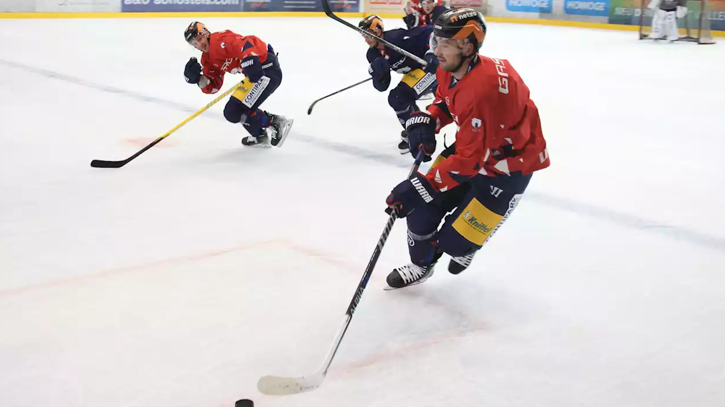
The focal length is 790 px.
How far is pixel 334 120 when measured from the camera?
609 cm

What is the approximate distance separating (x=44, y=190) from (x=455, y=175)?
7.91ft

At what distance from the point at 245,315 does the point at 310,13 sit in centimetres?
1520

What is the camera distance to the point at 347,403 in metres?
1.97

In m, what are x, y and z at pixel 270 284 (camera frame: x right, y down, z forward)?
(-0.32, 0.28, 2.78)

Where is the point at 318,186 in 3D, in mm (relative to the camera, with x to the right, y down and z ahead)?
(-229, -87, 4169)

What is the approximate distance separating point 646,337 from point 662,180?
7.31 feet

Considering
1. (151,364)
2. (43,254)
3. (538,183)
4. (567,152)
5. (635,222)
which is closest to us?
(151,364)

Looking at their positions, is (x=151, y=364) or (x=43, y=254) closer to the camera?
(x=151, y=364)

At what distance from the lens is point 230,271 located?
2908 mm

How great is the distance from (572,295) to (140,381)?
58.9 inches

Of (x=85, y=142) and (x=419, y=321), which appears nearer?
(x=419, y=321)

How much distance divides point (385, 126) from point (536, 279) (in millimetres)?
3157

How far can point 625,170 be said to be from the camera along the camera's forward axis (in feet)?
15.3

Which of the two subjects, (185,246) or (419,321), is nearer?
(419,321)

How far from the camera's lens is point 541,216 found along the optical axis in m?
3.72

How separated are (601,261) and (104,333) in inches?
74.0

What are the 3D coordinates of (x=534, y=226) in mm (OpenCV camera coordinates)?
(777, 103, 3567)

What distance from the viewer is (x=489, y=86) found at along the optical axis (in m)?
2.33

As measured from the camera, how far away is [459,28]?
239 centimetres

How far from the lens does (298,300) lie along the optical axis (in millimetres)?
2653

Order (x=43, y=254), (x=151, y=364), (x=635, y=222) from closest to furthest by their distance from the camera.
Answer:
1. (x=151, y=364)
2. (x=43, y=254)
3. (x=635, y=222)

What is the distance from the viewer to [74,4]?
46.7 ft
